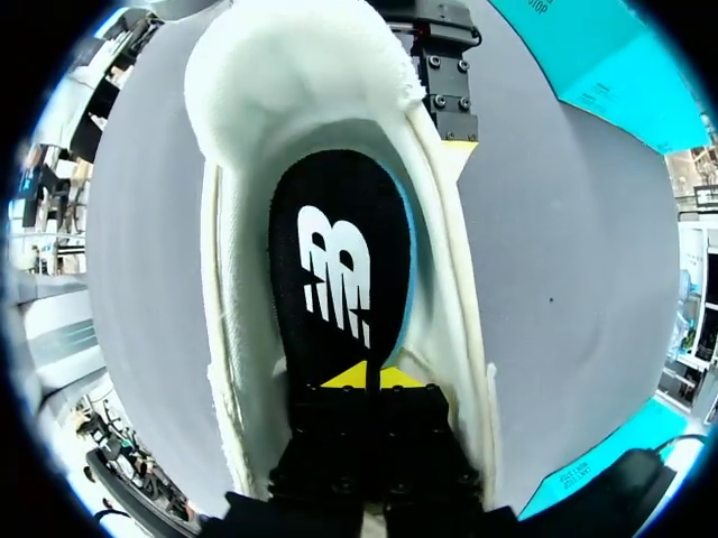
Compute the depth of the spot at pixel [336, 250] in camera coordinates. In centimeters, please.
9.6 centimeters
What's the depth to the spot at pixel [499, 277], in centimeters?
13.3 centimeters
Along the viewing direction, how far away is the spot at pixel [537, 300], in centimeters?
13.4 centimeters
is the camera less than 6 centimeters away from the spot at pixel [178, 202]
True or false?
false
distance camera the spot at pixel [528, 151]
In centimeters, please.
12.3 centimeters
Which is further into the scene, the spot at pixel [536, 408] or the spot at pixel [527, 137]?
the spot at pixel [536, 408]
